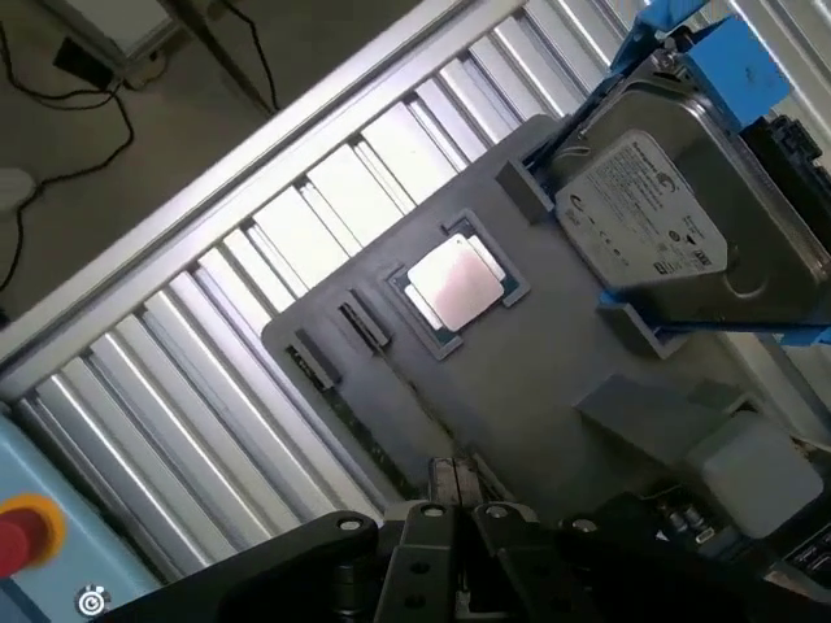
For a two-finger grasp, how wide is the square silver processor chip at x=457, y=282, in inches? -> That'd be about 2 in.
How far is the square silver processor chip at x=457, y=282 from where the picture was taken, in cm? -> Close to 27 cm.
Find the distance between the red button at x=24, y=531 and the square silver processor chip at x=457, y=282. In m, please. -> Roughly 0.24 m.
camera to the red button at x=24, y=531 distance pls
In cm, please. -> Depth: 24 cm.
